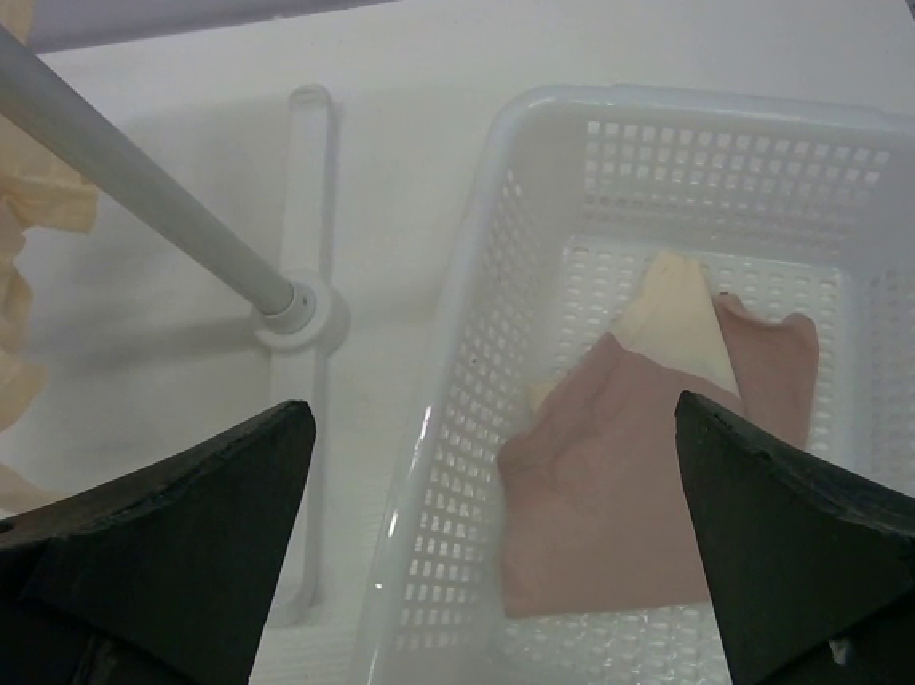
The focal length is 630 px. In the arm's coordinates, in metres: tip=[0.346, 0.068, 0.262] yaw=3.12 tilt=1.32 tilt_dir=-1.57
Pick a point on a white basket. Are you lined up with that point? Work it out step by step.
White basket: pixel (871, 222)
Where the gripper would land if lowered straight down: (549, 533)
Error right in the picture ≈ 0.196 m
Error up in the picture ≈ 0.163 m
Picture right, in the arm's axes = (cos(yaw), sin(yaw)) = (cos(3.12), sin(3.12)) = (-1.000, 0.022)
Picture up, in the arm's axes = (-sin(yaw), cos(yaw)) = (-0.022, -1.000)
Move = error right · picture right + error up · picture up = 0.196 · (-1.000, 0.022) + 0.163 · (-0.022, -1.000) = (-0.200, -0.159) m
Target = tip + move = (0.346, 0.068) + (-0.200, -0.159) = (0.146, -0.091) m
Length of the move = √((-0.200)² + (-0.159)²) = 0.256 m
Lined up (within 0.02 m)? 0.256 ≥ 0.02, so no
